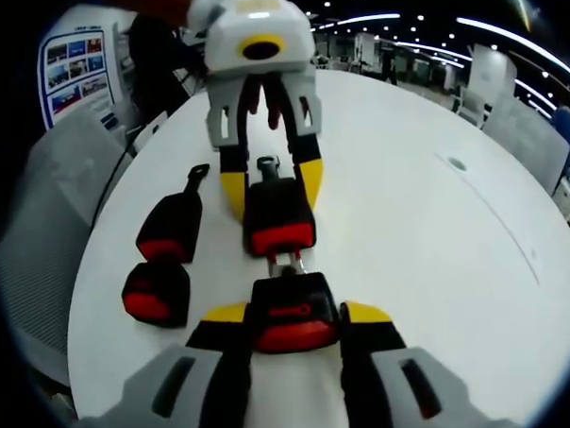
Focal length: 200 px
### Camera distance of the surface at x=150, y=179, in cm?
~25.1 centimetres

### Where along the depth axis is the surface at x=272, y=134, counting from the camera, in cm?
~31.3 centimetres

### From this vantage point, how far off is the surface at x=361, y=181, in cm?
~21.3 centimetres

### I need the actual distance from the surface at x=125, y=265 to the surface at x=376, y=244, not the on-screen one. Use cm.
~23.9 centimetres

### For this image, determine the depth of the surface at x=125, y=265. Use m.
~0.148 metres

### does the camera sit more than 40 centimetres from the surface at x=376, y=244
no

